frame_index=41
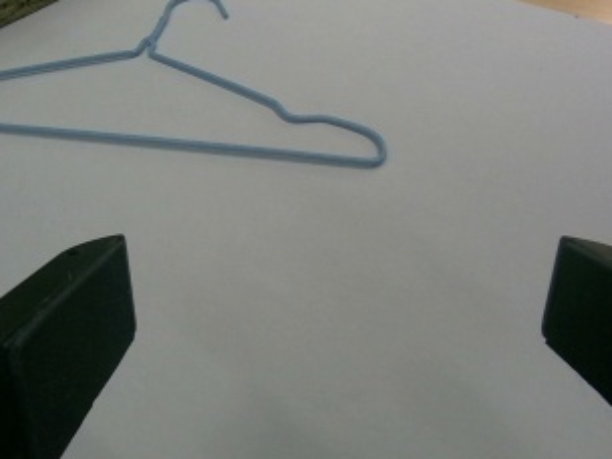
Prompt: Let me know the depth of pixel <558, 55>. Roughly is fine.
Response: approximately 339 millimetres

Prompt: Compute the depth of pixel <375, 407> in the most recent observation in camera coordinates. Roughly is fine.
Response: approximately 188 millimetres

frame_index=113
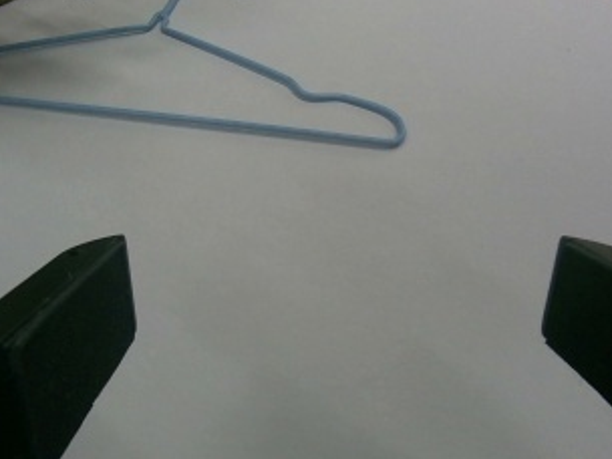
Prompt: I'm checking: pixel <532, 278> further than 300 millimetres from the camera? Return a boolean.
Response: false

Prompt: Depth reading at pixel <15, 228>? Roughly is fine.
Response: approximately 235 millimetres

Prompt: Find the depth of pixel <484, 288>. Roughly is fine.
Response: approximately 210 millimetres

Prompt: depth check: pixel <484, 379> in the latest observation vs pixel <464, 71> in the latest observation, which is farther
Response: pixel <464, 71> in the latest observation

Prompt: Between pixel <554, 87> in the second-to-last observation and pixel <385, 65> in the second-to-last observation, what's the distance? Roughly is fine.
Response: approximately 121 millimetres

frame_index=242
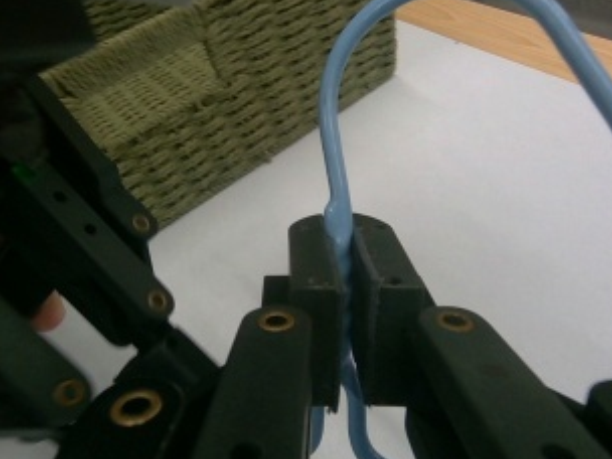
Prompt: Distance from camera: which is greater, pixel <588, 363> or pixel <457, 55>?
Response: pixel <457, 55>

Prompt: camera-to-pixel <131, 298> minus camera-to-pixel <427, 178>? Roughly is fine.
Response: approximately -181 millimetres

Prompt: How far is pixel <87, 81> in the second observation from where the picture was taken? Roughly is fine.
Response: approximately 308 millimetres

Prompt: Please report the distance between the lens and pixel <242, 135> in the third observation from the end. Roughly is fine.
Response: approximately 292 millimetres

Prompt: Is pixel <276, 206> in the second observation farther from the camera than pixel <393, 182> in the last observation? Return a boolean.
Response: false

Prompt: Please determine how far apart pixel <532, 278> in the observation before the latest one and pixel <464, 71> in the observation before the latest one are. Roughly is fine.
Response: approximately 161 millimetres

